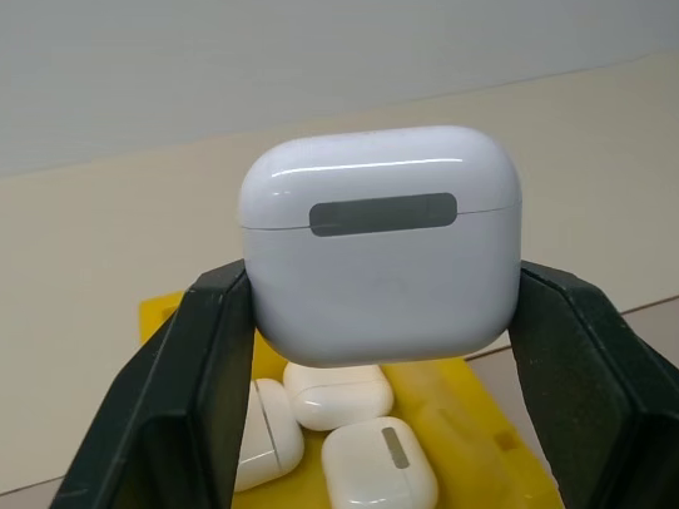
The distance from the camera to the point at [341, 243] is 8.3 cm.
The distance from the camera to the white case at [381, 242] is 8.3 cm.
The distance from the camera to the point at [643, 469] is 6.3 cm.
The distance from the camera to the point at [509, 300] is 8.8 cm.
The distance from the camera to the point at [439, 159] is 8.1 cm.
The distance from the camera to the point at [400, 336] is 8.8 cm.
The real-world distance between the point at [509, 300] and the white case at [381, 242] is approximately 2.5 cm.
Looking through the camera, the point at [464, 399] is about 17.2 cm away.
